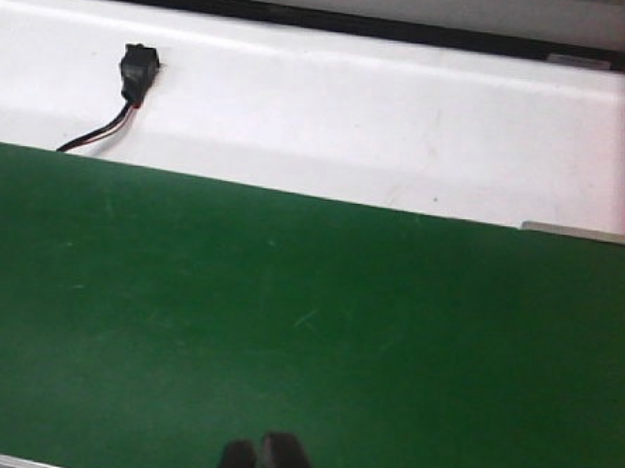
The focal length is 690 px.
please estimate depth for the small black connector seen at (138, 66)
Tell me briefly.
44.0 cm, roughly.
Please tell me how long the small black connector seen at (138, 66) is. Tell me briefly.
Maybe 3.7 cm.
Could a parallel gripper set to 4.6 cm close around the small black connector seen at (138, 66)? (Y/N)
Y
